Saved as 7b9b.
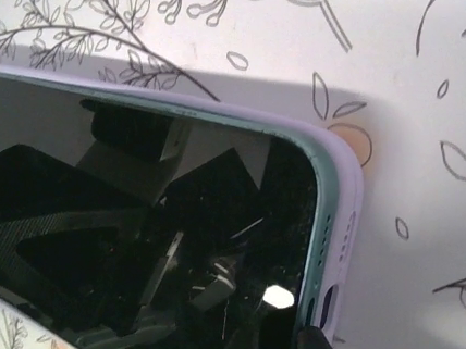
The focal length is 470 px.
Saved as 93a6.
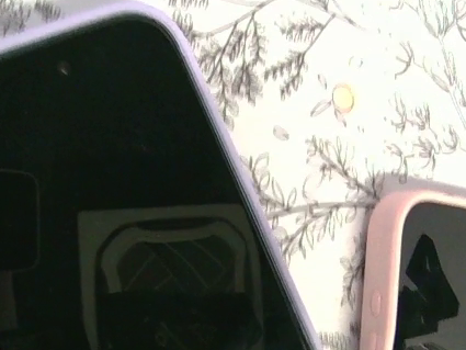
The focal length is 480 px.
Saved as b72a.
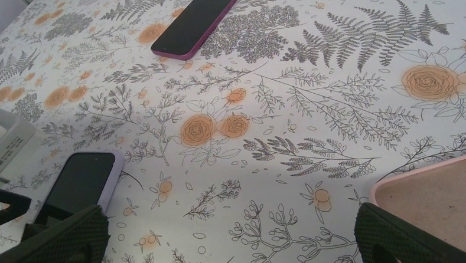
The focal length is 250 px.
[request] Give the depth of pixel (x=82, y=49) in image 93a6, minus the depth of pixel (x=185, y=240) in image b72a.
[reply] -10.3 centimetres
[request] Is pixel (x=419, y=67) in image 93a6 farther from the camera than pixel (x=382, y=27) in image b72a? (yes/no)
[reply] no
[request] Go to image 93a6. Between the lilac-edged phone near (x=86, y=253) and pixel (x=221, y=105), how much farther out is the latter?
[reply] 3.4 centimetres
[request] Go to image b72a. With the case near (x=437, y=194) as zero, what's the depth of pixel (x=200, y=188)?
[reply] 5.5 centimetres
